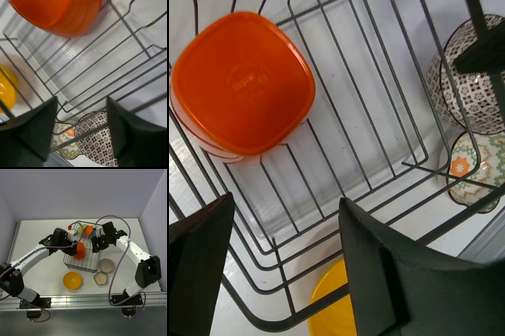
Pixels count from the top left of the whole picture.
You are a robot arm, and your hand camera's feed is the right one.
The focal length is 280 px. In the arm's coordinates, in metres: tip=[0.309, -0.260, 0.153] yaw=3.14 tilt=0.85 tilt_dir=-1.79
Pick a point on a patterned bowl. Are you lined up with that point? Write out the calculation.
Patterned bowl: pixel (469, 84)
Where the gripper would land, going straight down: (260, 178)
Gap right in the image ≈ 0.216 m
Gap up in the image ≈ 0.101 m
Image right, in the arm's axes = (cos(yaw), sin(yaw)) = (cos(3.14), sin(3.14)) = (-1.000, 0.002)
Image up, in the arm's axes = (-sin(yaw), cos(yaw)) = (-0.002, -1.000)
Move = gap right × image right + gap up × image up = 0.216 × (-1.000, 0.002) + 0.101 × (-0.002, -1.000) = (-0.216, -0.101) m
New position = tip + move = (0.309, -0.260) + (-0.216, -0.101) = (0.093, -0.361) m
Distance to move = √((-0.216)² + (-0.101)²) = 0.238 m
Lined up (within 0.02 m)? 0.238 ≥ 0.02, so no
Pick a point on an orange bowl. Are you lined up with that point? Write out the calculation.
Orange bowl: pixel (242, 84)
Where the gripper would land, going straight down: (260, 178)
Gap right in the image ≈ -0.021 m
Gap up in the image ≈ 0.071 m
Image right, in the arm's axes = (cos(yaw), sin(yaw)) = (cos(3.14), sin(3.14)) = (-1.000, 0.002)
Image up, in the arm's axes = (-sin(yaw), cos(yaw)) = (-0.002, -1.000)
Move = gap right × image right + gap up × image up = -0.021 × (-1.000, 0.002) + 0.071 × (-0.002, -1.000) = (0.021, -0.071) m
New position = tip + move = (0.309, -0.260) + (0.021, -0.071) = (0.330, -0.331) m
Distance to move = √(0.021² + (-0.071)²) = 0.074 m
Lined up (within 0.02 m)? 0.074 ≥ 0.02, so no
